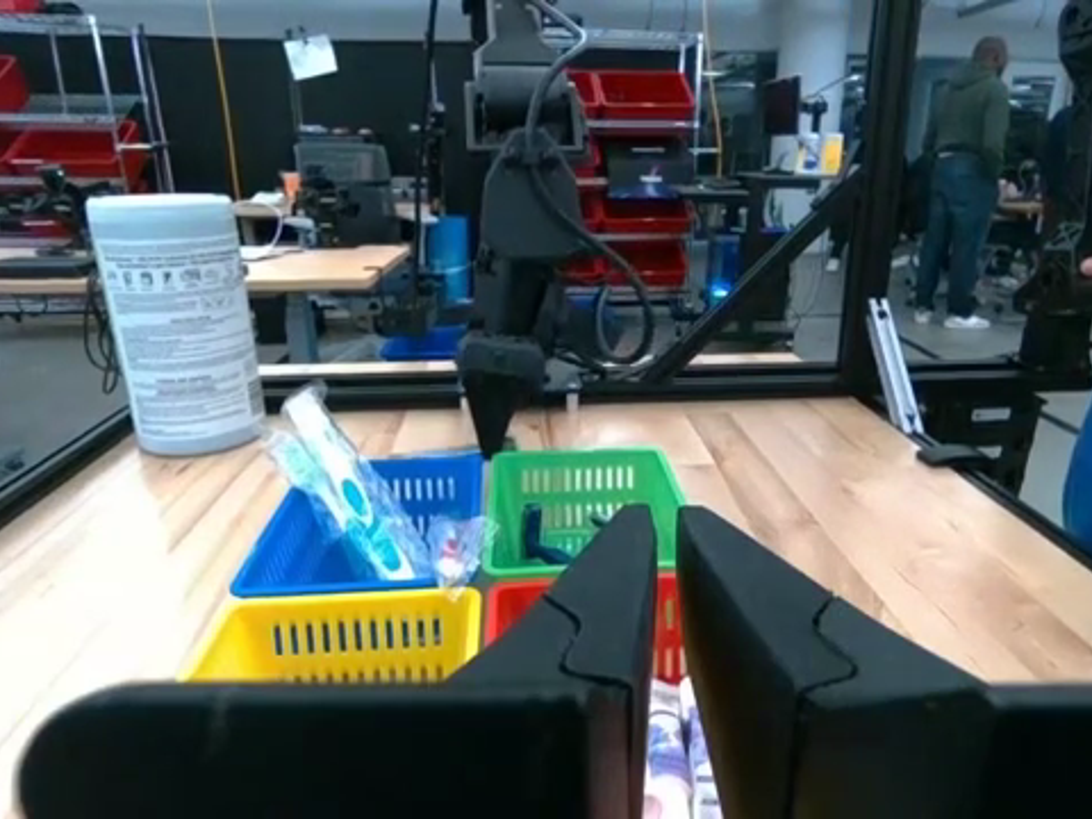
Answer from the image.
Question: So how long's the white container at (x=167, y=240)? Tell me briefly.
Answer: Looks like 21.1 cm.

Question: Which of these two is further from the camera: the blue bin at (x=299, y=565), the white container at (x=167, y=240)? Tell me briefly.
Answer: That's the white container.

